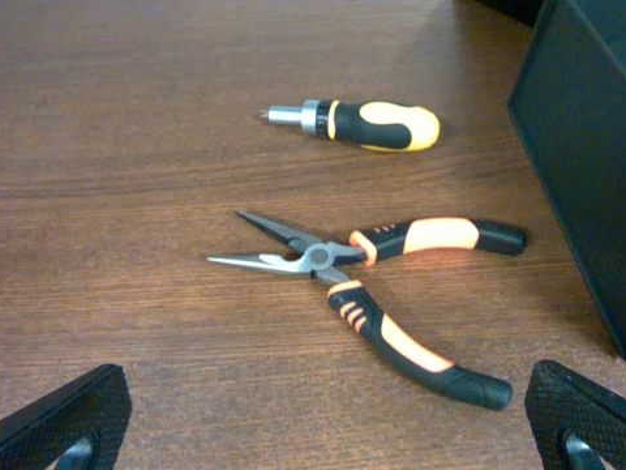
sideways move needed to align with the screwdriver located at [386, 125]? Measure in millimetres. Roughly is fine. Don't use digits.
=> Thirty-three millimetres to the right.
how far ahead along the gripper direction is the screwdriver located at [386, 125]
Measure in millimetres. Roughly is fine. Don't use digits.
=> One hundred eighty-four millimetres.
